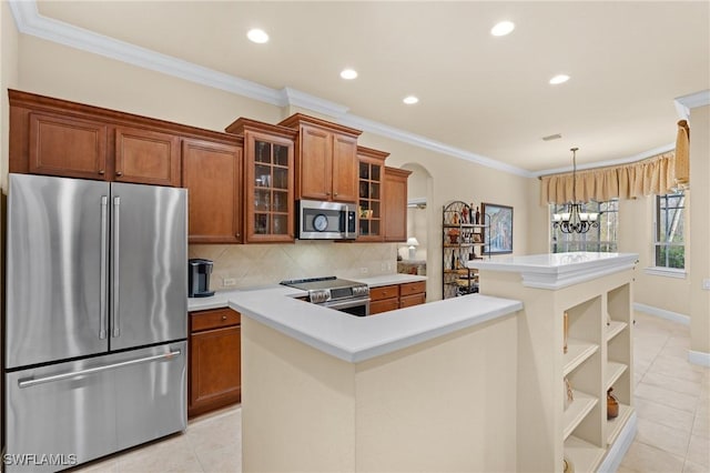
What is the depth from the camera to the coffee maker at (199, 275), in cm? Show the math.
Opposite edges: (200, 258), (201, 297)
Actual size across the line of sight ~ 32.8 cm
Size in pixels = sqrt((201 - 200)**2 + (297 - 258)**2) = 39 px
Focal length ~ 340 px
Depth = focal length * actual size / size in pixels = 340 * 32.8 / 39 = 285.9 cm
